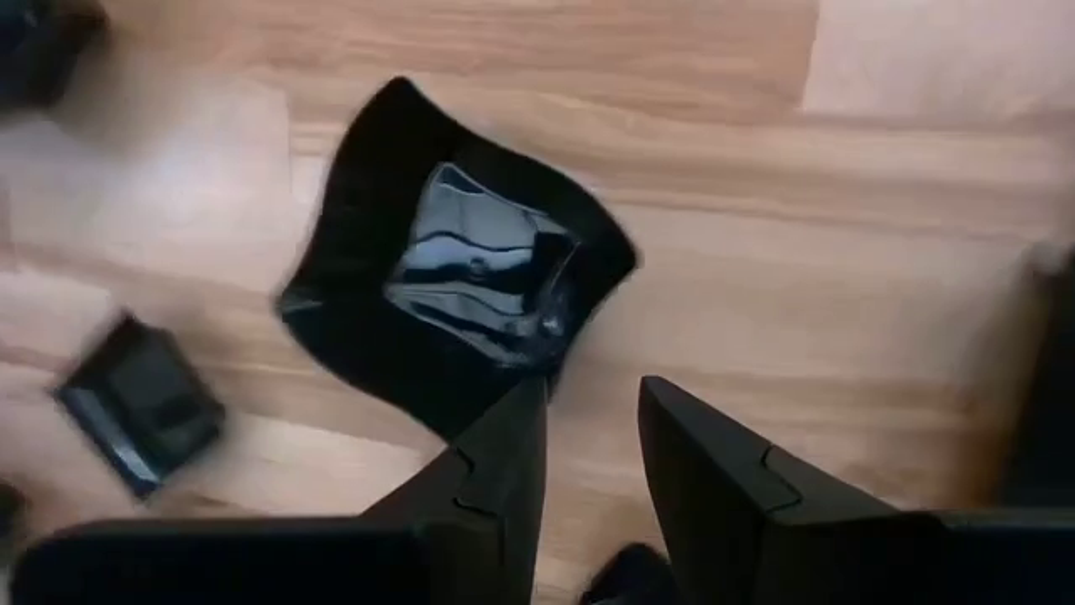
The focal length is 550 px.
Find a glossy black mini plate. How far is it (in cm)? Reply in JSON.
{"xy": [467, 259], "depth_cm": 18.6}
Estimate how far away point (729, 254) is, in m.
0.168
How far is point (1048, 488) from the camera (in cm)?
15.7
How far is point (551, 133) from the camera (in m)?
0.173
